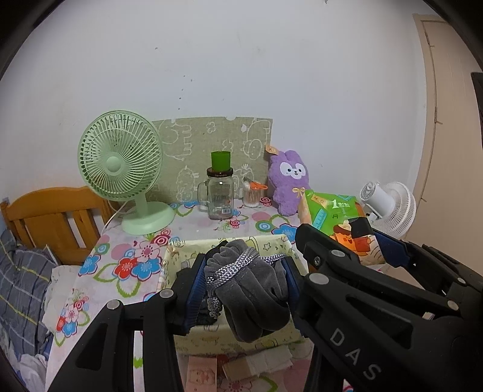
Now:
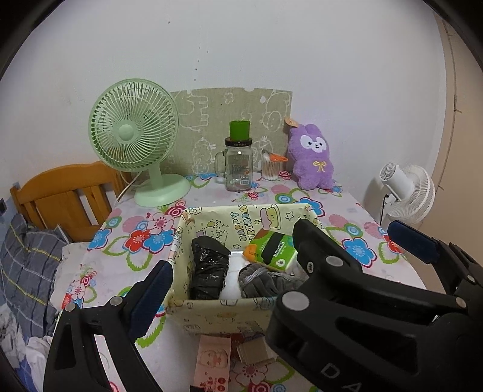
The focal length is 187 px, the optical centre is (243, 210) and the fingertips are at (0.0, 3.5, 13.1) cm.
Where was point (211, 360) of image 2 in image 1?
[200, 378]
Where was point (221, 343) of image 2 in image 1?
[208, 363]
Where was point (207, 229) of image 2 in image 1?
[190, 260]
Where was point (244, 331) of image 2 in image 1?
[228, 352]
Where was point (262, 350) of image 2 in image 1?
[245, 368]
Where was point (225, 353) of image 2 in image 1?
[212, 372]
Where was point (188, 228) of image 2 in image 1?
[173, 259]
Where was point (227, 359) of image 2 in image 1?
[214, 377]
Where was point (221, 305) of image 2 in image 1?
[204, 330]
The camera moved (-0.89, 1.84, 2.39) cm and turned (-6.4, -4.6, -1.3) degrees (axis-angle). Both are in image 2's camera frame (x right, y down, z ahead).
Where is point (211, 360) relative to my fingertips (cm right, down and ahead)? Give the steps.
In image 1: (200, 378)
Lens distortion: too large to triangulate
Estimated depth ≈ 16.7 cm
Right of the camera ≈ -3.8 cm
Down from the camera ≈ 17.9 cm
From the fingertips = (right, down, depth) - fingertips = (-3.8, 17.9, 16.7) - (0.0, 3.5, 13.1) = (-3.8, 14.4, 3.6) cm
Between the fingers? no
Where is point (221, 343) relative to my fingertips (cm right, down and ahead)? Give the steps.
In image 1: (208, 363)
Lens distortion: too large to triangulate
Estimated depth ≈ 18.7 cm
Right of the camera ≈ -2.7 cm
Down from the camera ≈ 16.6 cm
From the fingertips = (right, down, depth) - fingertips = (-2.7, 16.6, 18.7) - (0.0, 3.5, 13.1) = (-2.7, 13.1, 5.6) cm
Between the fingers? no
